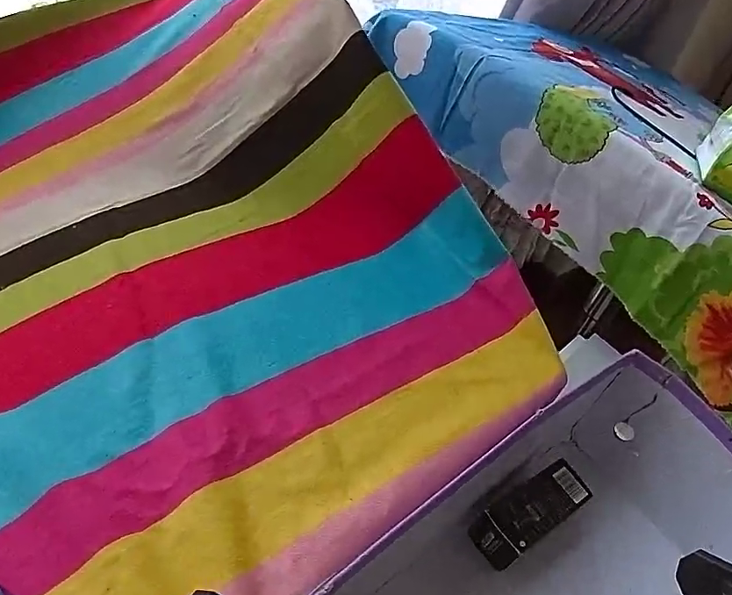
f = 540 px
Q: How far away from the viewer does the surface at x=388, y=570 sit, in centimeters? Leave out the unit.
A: 28.3
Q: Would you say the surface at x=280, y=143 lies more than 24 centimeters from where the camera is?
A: Yes
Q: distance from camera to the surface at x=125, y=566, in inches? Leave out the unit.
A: 8.0
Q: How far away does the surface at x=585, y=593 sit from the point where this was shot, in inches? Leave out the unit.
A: 12.7
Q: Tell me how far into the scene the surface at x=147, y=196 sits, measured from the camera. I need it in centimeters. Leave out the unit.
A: 41.6
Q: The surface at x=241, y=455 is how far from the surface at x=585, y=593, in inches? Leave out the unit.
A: 10.5
